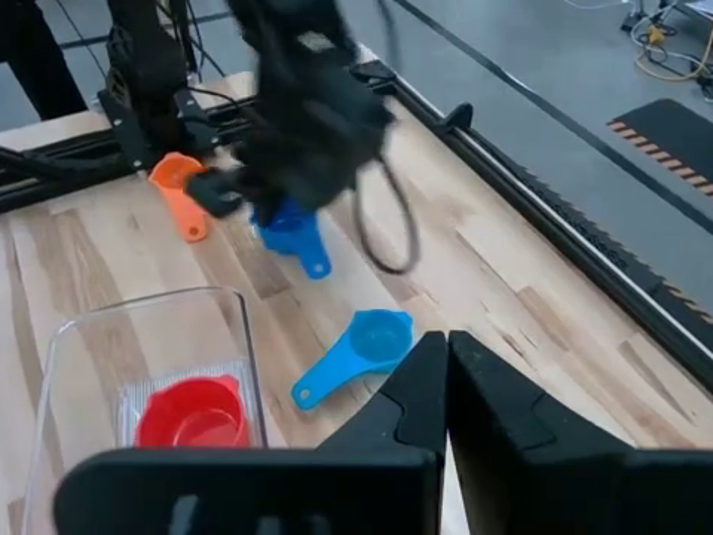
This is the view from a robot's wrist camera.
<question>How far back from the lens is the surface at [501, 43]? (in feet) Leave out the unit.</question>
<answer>9.0</answer>
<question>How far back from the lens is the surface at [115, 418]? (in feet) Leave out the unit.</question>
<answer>1.6</answer>
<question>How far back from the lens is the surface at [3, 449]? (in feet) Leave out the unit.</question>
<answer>1.5</answer>
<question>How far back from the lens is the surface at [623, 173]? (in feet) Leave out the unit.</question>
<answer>6.6</answer>
